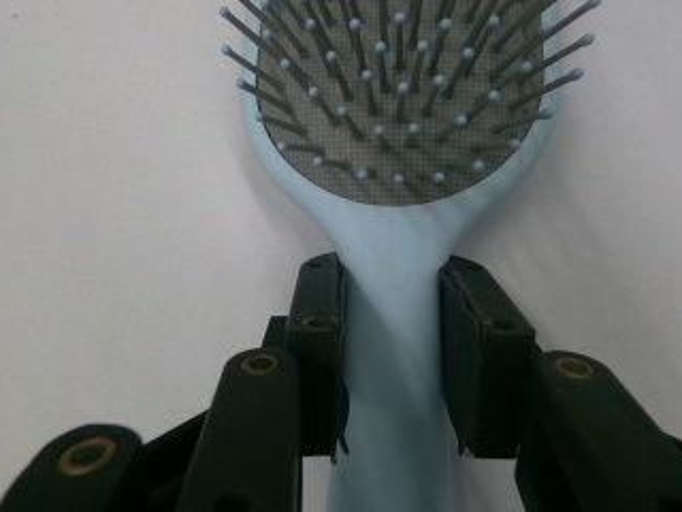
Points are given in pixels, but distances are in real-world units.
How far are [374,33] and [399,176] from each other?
0.076 ft

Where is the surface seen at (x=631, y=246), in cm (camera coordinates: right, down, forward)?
(7.1, -0.2, 11.2)

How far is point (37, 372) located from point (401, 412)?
94mm

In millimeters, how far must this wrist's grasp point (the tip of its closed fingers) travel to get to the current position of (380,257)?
36

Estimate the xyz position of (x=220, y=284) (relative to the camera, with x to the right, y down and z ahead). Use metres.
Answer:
(-0.030, 0.007, 0.115)

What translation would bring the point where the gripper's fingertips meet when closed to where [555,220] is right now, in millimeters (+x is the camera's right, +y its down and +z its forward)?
(43, -15, 1)

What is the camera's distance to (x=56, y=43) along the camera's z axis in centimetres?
12.6

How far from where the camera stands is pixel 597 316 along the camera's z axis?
11.0cm

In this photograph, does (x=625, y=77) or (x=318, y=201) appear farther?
(x=625, y=77)

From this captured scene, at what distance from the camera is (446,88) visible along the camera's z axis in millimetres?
71

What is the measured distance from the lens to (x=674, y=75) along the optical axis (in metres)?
0.117

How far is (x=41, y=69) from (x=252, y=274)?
82 mm

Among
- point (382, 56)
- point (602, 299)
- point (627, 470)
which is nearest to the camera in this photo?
point (627, 470)

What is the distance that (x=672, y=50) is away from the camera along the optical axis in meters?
0.118

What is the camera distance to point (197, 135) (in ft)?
0.395

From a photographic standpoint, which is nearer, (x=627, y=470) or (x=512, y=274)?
(x=627, y=470)

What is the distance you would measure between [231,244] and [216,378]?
0.033m

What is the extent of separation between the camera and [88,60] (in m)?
0.125

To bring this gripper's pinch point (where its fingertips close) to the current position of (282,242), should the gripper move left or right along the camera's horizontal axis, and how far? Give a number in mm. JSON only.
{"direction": "left", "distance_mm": 24}

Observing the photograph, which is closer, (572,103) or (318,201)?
(318,201)

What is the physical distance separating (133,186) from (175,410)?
57 millimetres

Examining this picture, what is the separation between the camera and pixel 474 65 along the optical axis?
0.072 m

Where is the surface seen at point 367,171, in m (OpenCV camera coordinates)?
(0.004, -0.013, 0.073)

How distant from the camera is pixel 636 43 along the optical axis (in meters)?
0.119

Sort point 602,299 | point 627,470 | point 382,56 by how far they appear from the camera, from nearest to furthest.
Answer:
point 627,470, point 382,56, point 602,299

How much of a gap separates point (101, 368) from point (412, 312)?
0.082 m

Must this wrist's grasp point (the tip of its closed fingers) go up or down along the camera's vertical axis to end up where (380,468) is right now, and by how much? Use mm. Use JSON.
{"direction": "down", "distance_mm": 27}
